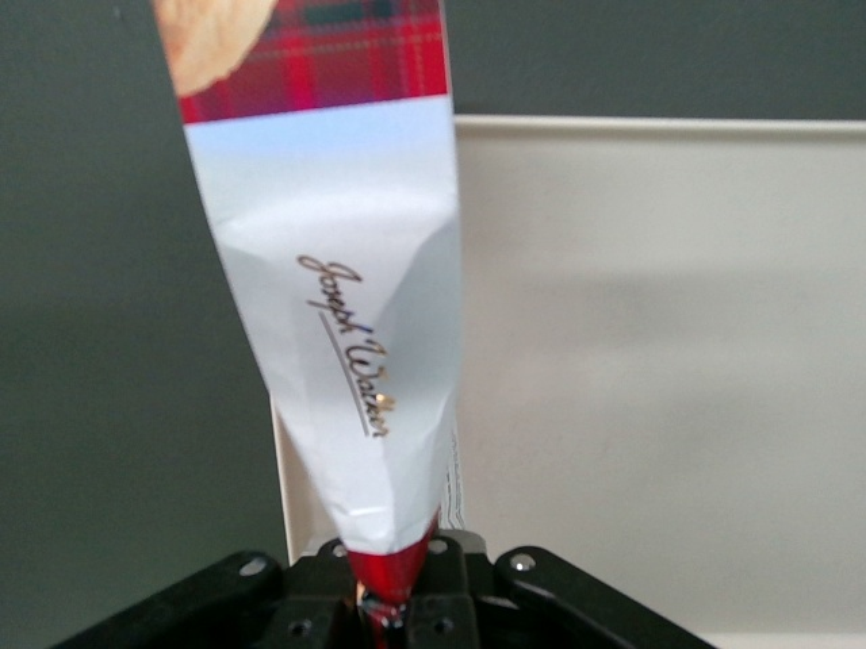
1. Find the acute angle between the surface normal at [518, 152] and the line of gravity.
3 deg
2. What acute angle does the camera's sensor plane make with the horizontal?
19 deg
